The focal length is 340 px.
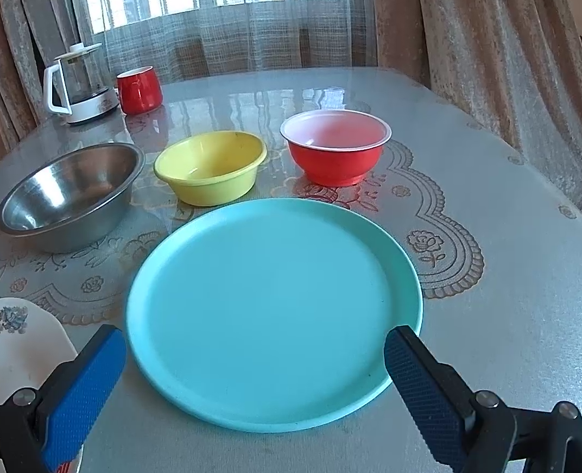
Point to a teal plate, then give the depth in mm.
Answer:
(273,313), 219 mm

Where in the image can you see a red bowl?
[335, 144]

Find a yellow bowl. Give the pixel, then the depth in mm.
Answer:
(210, 166), 372 mm

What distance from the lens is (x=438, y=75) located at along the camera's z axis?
84.6 cm

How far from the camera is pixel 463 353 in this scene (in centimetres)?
18.9

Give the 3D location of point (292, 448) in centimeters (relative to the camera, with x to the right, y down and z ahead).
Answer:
(0.4, 11.2, 15.1)

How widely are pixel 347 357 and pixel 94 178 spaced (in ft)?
1.10

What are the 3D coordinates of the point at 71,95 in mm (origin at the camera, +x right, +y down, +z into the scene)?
(-468, -310, 563)

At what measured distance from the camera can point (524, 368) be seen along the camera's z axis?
172 mm

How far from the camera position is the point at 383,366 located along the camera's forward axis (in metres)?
0.18

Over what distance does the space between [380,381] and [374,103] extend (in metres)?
0.51

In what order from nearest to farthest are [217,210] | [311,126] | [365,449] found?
1. [365,449]
2. [217,210]
3. [311,126]

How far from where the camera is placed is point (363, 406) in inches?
6.63

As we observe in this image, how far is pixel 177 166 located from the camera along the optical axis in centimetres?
34.5

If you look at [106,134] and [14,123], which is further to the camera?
[14,123]

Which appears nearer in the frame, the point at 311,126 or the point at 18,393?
the point at 18,393

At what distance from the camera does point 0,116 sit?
2.924 feet

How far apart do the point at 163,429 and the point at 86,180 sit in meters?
0.31

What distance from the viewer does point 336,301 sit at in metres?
0.23

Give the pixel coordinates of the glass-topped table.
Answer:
[533,285]

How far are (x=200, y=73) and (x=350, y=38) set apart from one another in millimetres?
534
